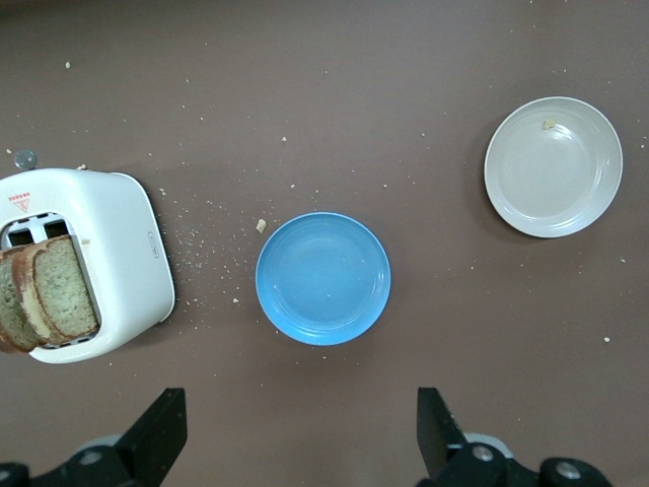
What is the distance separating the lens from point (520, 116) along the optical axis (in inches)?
21.83

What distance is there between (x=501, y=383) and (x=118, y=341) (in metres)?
0.551

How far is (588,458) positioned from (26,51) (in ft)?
3.459

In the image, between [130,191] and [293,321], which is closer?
[130,191]

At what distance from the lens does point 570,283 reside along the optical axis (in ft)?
1.948

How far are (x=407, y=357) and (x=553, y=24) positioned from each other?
1.735 feet

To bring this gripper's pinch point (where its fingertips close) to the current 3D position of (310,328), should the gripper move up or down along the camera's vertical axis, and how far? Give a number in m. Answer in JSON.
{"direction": "down", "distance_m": 0.059}

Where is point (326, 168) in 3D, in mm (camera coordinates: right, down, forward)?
(-3, -116, 578)

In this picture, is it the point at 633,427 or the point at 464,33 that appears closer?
the point at 464,33

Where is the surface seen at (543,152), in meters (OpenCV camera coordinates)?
(0.311, -0.137, 0.563)

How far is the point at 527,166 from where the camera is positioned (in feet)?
1.851

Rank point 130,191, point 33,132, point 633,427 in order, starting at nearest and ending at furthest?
point 130,191 → point 33,132 → point 633,427

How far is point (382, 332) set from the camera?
60.6 centimetres

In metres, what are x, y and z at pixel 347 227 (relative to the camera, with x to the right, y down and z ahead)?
(0.028, -0.029, 0.573)

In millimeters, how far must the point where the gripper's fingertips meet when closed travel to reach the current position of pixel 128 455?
71

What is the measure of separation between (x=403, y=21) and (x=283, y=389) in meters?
0.575

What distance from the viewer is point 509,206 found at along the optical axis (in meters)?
0.568

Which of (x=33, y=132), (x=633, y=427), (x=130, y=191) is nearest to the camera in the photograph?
(x=130, y=191)

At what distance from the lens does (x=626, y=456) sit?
24.59 inches

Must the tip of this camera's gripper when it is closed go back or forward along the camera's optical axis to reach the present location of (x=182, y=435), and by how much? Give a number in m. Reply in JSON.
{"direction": "back", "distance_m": 0.019}

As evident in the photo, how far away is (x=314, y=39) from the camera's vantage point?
0.557 metres

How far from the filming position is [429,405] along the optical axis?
13.3 cm

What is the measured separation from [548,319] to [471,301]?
12.3 centimetres

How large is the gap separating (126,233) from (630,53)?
732 millimetres

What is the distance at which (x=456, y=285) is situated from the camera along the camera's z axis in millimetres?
596

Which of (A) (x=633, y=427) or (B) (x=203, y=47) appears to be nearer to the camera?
(B) (x=203, y=47)

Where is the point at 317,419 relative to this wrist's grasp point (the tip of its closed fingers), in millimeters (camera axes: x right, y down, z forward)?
(-6, 211, 459)
